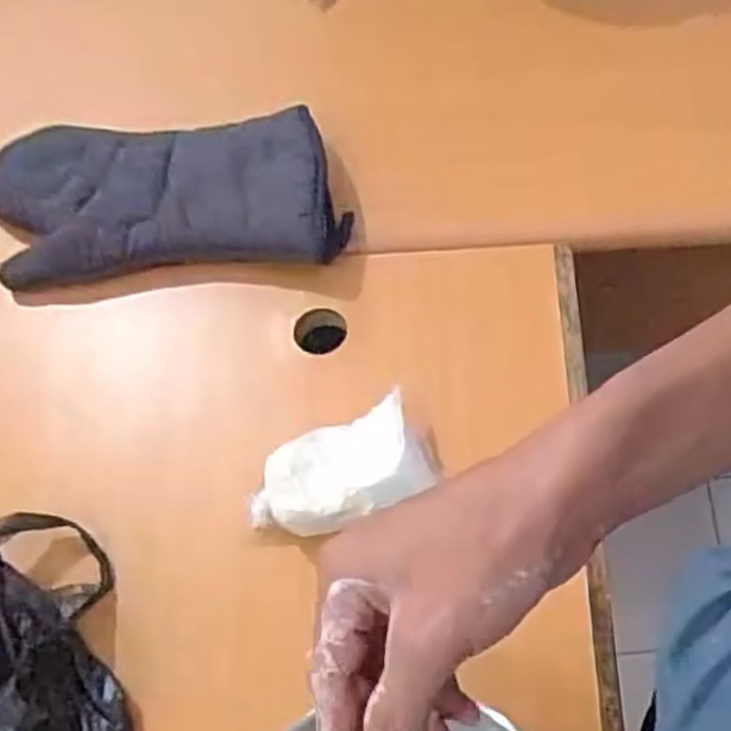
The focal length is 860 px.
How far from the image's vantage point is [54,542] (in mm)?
743

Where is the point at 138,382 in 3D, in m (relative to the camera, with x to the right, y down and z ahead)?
(-0.208, 0.022, 0.860)

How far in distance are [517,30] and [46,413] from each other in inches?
23.40

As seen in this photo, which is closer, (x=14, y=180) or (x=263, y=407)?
(x=263, y=407)

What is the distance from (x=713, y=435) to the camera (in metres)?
0.317

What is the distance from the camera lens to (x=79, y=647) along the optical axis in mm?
694

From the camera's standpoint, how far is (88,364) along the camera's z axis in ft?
2.870

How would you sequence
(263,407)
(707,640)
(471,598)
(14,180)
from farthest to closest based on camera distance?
1. (14,180)
2. (263,407)
3. (707,640)
4. (471,598)

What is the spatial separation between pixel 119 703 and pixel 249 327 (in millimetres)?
346

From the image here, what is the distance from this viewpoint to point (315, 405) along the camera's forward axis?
83.5 cm

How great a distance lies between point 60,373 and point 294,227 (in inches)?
10.32

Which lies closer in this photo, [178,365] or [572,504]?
[572,504]

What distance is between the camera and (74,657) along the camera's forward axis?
681mm

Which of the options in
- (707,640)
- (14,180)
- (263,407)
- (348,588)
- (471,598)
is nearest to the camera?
(471,598)

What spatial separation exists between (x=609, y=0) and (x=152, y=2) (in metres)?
0.581

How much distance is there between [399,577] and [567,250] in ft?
1.966

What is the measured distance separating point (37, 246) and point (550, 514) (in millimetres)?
722

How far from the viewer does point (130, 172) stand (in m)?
0.883

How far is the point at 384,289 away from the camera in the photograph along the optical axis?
842mm

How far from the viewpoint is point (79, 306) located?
876 millimetres

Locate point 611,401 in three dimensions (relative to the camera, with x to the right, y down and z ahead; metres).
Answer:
(0.090, 0.013, 0.309)

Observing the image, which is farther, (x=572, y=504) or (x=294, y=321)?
(x=294, y=321)

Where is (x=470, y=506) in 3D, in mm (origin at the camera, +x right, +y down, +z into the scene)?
(36, 49, 291)
